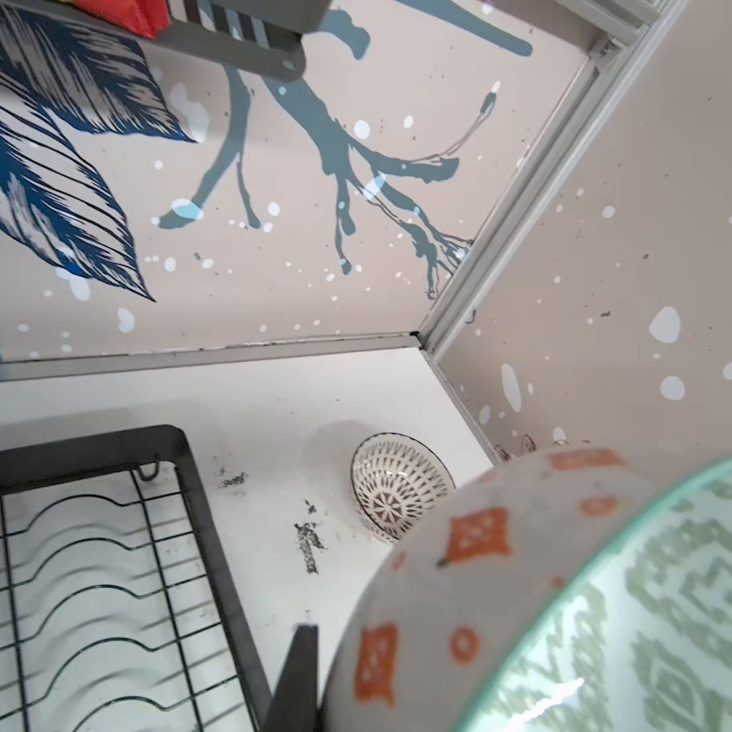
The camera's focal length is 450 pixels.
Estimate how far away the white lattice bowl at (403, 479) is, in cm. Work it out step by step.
Actual size ≈ 9.5 cm
Edges: (360, 510), (428, 448)
Size in pixels = sqrt((428 - 360)^2 + (510 - 448)^2) = 92 px
Depth = focal length * actual size / size in pixels = 450 * 9.5 / 92 = 46.5 cm
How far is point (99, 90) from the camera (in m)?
0.334
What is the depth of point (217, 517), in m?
0.407
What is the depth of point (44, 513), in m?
0.335
